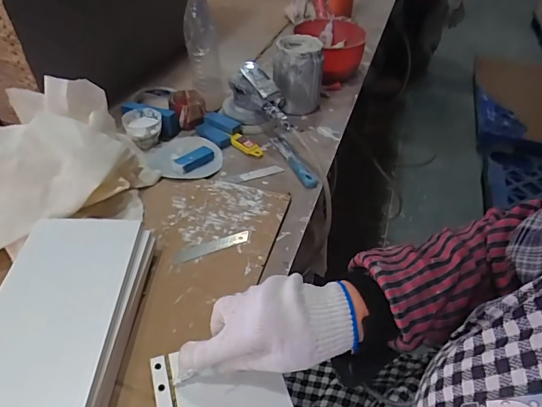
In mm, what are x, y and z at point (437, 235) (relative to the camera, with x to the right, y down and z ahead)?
(172, 33, 402)

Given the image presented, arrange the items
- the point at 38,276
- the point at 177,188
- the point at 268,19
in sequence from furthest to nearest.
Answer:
the point at 268,19 > the point at 177,188 > the point at 38,276

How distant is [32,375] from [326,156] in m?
0.50

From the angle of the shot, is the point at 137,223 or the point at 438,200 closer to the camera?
the point at 137,223

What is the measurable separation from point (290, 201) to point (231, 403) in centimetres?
28.9

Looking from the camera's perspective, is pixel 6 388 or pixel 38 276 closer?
pixel 6 388

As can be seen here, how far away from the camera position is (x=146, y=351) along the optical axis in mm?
403

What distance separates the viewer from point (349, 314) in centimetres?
33.9

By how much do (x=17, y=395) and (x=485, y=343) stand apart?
41.5cm

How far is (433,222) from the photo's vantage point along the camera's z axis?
6.182 ft

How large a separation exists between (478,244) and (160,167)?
446 mm

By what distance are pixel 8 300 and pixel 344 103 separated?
26.21 inches

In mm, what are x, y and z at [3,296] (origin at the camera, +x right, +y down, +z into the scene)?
(-281, 97, 408)

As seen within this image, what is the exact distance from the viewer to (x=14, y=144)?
47.6 centimetres

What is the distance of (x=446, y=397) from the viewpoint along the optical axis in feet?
0.81

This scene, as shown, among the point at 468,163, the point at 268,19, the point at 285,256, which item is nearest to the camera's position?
the point at 285,256

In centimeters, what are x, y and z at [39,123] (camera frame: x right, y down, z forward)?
(-29.2, -10.0, 49.2)

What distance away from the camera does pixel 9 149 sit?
0.47 metres

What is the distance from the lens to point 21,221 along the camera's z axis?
45.8 centimetres

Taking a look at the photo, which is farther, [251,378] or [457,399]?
[251,378]

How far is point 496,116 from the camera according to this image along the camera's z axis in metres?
2.24

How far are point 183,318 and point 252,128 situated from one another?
389mm

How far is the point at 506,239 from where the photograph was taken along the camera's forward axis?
0.36 m
